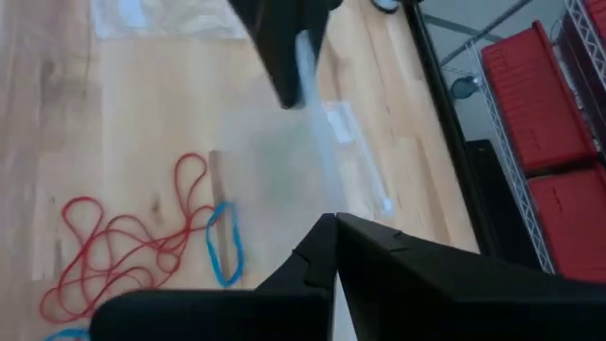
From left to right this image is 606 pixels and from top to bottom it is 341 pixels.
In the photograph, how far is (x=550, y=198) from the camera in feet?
3.548

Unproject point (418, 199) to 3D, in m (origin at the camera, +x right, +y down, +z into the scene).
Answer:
(0.152, 0.036, 0.412)

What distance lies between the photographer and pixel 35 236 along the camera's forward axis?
22.7cm

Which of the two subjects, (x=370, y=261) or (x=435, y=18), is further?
(x=435, y=18)

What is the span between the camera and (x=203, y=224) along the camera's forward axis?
28.1 centimetres

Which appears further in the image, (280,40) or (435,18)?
(435,18)

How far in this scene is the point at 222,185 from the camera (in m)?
0.300

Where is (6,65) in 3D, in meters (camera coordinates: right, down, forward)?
(-0.248, -0.088, 0.253)

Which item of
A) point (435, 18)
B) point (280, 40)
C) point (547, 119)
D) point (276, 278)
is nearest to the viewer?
point (276, 278)

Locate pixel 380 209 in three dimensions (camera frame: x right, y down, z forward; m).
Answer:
(0.092, 0.046, 0.377)

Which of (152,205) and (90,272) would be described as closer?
(90,272)

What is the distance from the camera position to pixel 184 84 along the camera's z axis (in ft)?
1.034

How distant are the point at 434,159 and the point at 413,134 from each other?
0.161ft

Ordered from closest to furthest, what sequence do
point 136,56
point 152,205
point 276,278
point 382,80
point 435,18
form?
point 276,278 < point 152,205 < point 136,56 < point 382,80 < point 435,18

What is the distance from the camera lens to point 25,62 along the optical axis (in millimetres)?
259

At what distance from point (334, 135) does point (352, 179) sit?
0.058 metres

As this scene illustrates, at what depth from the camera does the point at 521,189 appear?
113.2cm

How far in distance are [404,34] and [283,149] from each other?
0.331 meters

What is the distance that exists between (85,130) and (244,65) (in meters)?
0.174

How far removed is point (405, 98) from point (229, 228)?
0.329 metres

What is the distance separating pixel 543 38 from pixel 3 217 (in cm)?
154.7

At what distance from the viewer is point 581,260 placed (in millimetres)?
1015

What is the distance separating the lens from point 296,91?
0.121m
